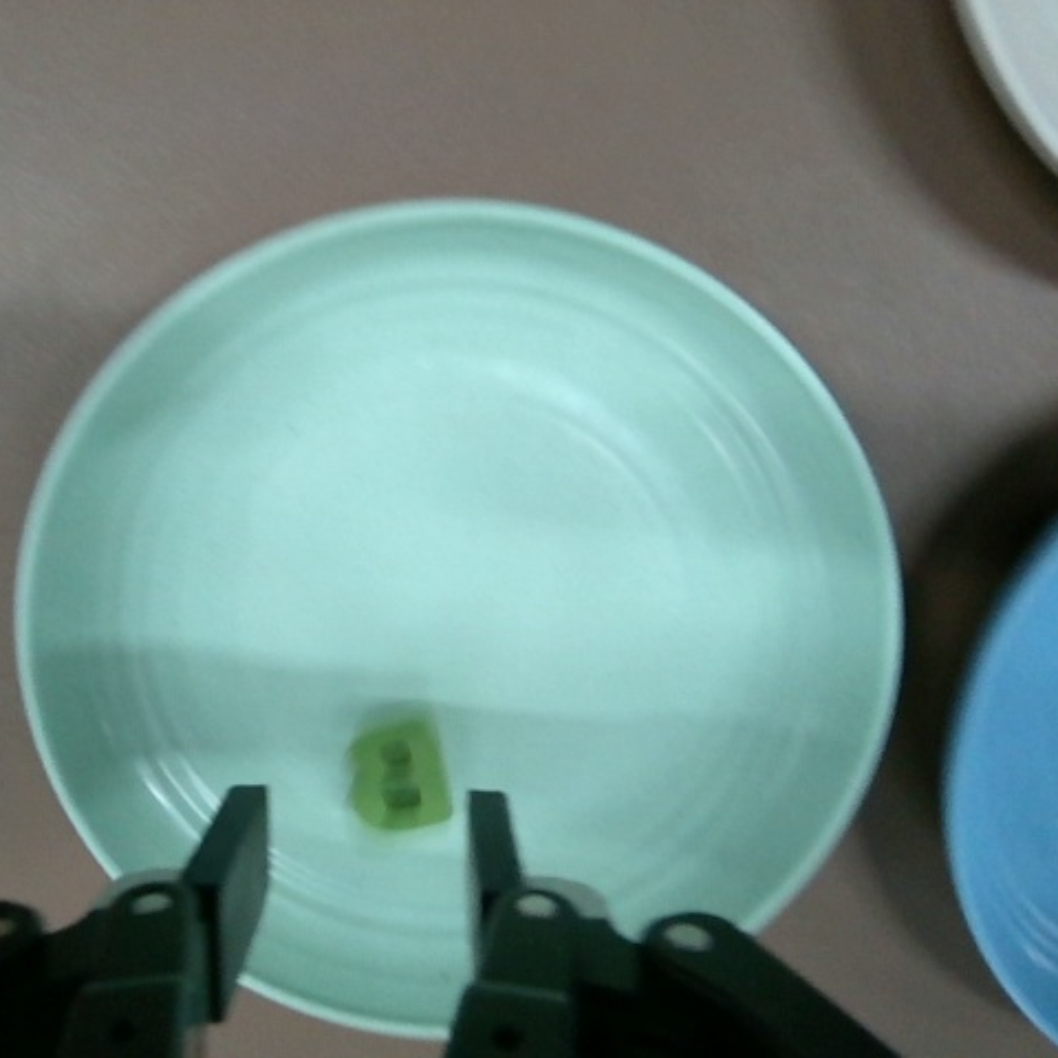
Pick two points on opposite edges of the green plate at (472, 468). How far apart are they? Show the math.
Actual span ≈ 19.7 cm
Edge pixels: (38, 744), (864, 462)
Span in pixels = √((864 - 38)² + (744 - 462)²) = 873 px
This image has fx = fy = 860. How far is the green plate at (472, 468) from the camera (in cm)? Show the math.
Distance from the camera = focal length × actual span / span in pixels = 860 × 19.7 / 873 = 19.4 cm
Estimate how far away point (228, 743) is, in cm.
22.1
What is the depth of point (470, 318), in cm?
19.6
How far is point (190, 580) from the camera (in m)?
0.213
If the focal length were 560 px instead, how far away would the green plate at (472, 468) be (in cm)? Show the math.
Distance from the camera = focal length × actual span / span in pixels = 560 × 19.7 / 873 = 12.6 cm
